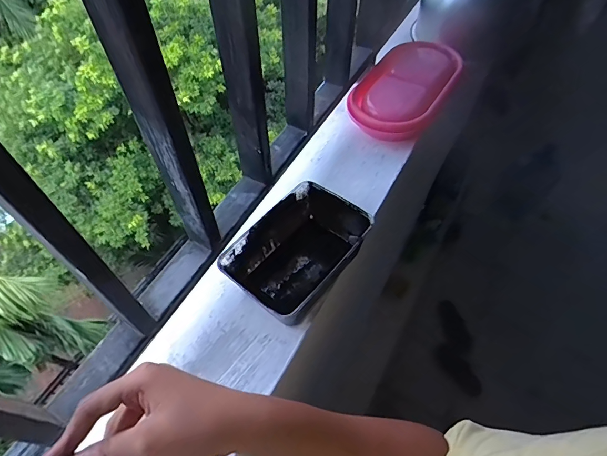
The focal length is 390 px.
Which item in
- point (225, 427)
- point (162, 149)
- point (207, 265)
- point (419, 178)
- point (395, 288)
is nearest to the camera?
point (225, 427)

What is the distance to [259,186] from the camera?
0.51 m

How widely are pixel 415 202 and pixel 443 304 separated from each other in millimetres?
646

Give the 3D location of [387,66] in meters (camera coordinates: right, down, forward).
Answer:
(0.158, -0.305, 0.737)

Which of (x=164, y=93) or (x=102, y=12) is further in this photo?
(x=164, y=93)

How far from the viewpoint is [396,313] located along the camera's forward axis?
1.88 meters

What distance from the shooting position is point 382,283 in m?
1.84

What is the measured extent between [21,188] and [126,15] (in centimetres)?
11.7

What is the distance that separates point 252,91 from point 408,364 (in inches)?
67.41

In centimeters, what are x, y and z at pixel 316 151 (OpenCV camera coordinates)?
(2.1, -12.7, 64.8)

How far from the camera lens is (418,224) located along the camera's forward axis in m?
1.81

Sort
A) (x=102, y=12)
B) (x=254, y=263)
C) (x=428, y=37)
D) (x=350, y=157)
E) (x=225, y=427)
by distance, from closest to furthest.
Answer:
1. (x=102, y=12)
2. (x=225, y=427)
3. (x=254, y=263)
4. (x=350, y=157)
5. (x=428, y=37)

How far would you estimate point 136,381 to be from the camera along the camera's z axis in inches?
11.46

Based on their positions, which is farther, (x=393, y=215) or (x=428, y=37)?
(x=393, y=215)

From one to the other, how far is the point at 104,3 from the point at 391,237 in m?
1.67

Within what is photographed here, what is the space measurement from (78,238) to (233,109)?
0.23 metres

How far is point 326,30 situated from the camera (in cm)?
56.7

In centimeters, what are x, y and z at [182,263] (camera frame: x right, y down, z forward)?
(-13.9, 4.1, 45.1)

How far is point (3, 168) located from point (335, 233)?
39.9cm

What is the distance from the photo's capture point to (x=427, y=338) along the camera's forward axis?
1.96m

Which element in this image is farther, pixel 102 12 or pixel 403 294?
pixel 403 294

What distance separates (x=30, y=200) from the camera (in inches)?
8.98

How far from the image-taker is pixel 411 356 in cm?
184.9
